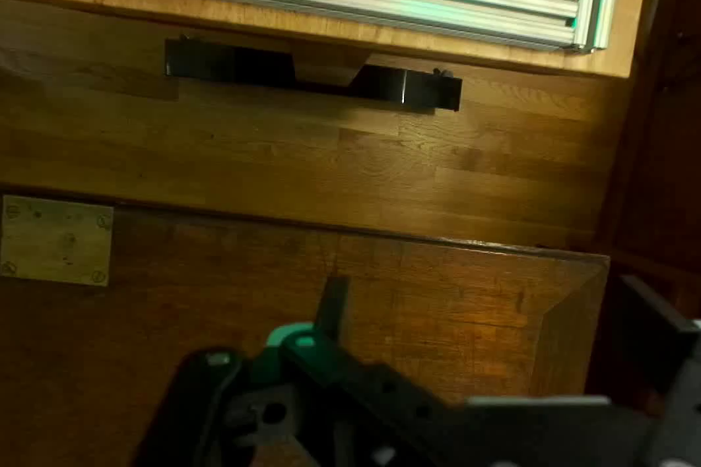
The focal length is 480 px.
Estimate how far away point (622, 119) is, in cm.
130.6
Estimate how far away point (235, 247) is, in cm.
41.2
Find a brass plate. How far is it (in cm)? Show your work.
Position in the image: (56, 242)
Edges: (51, 281), (59, 201)
Size in pixels = √((59 - 51)² + (281 - 201)²) = 80 px
True size ≈ 6.5 cm
Distance from the camera = focal length · true size / size in pixels = 480 · 6.5 / 80 = 39.0 cm
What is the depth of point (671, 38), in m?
1.201
